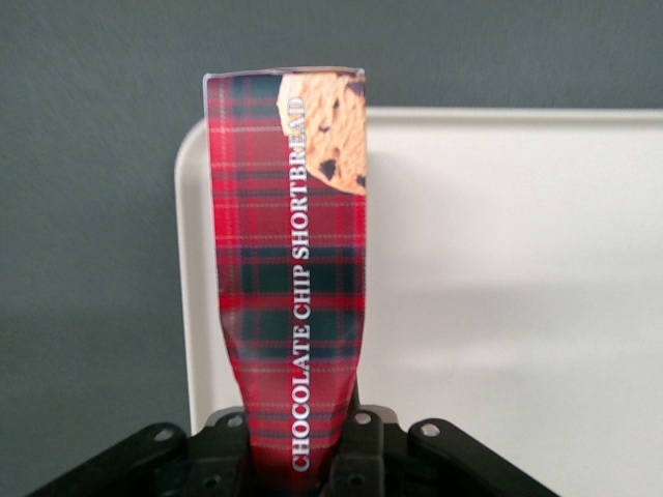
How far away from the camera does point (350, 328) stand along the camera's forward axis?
0.323ft

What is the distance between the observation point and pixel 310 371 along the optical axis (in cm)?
10.0

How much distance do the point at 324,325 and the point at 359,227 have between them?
0.03 metres

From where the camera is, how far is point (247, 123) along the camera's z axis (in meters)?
0.09

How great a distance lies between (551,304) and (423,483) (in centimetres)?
17.5

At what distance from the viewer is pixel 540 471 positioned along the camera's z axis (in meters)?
0.25

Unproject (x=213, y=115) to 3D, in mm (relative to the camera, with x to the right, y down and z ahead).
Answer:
(-28, -32, 92)

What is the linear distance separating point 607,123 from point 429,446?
22.2 cm

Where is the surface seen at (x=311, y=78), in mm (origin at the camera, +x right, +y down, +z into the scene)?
(-5, -39, 90)

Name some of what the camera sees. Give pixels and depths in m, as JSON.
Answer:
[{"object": "tray", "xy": [497, 290], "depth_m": 0.235}, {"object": "red cookie box", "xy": [290, 259], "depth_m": 0.096}]

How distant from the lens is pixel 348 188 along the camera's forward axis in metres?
0.09

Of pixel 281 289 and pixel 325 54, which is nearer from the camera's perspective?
pixel 281 289

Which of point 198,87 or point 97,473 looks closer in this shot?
point 97,473

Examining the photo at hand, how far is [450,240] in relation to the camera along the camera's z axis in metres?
0.23

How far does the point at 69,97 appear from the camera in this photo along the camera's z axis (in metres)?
0.21

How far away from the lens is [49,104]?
0.675 feet

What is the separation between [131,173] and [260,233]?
0.15 meters
